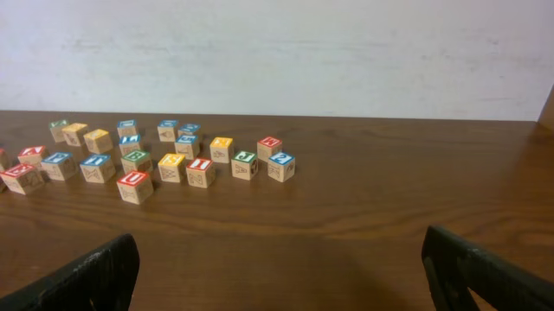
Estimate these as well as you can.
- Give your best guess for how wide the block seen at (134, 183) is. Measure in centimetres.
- 4.0 cm
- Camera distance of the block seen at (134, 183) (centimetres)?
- 35.6 cm
